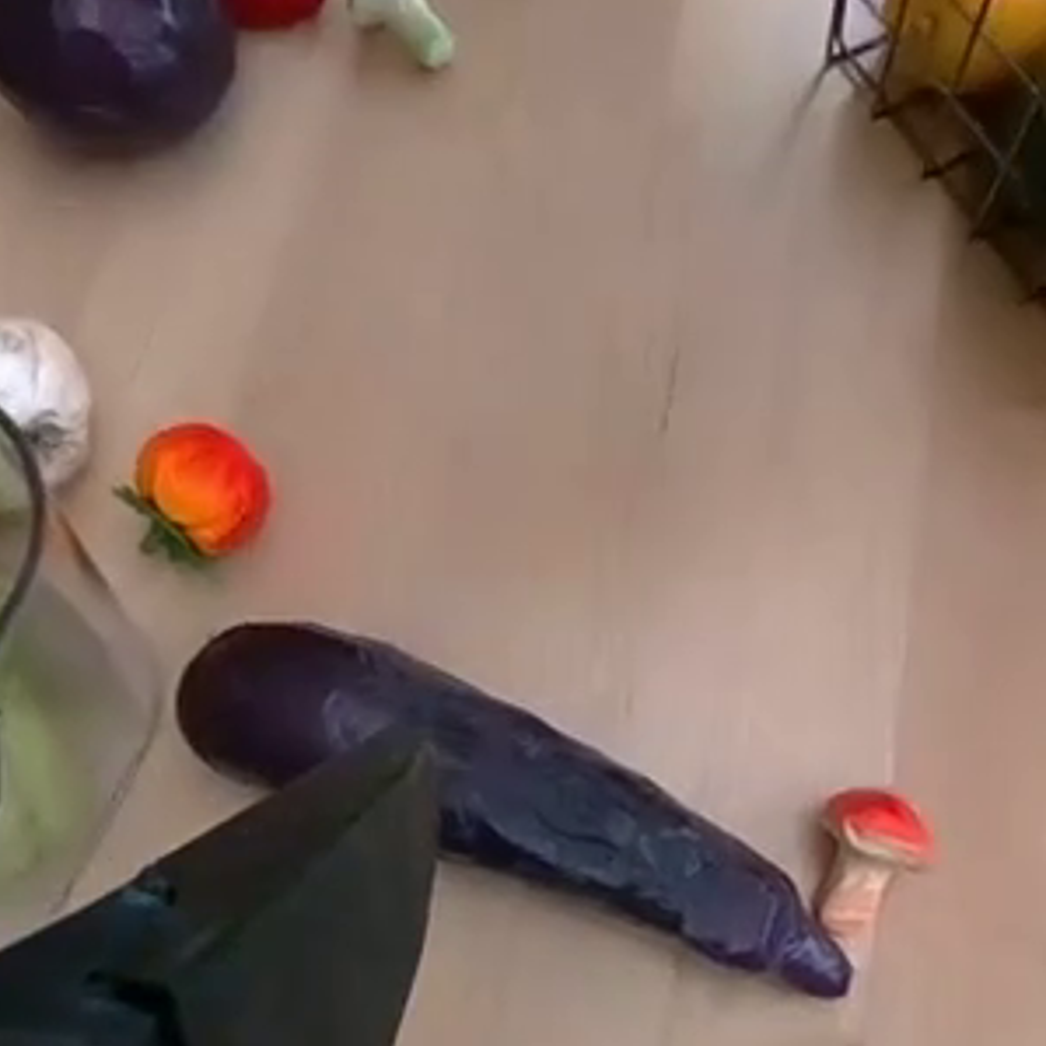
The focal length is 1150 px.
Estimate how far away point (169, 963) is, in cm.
6.4
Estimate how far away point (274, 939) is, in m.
0.072
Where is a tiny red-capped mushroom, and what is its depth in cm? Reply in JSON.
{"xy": [858, 851], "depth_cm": 27.1}
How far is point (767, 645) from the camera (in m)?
0.299
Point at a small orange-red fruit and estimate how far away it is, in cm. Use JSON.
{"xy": [204, 488], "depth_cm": 26.9}
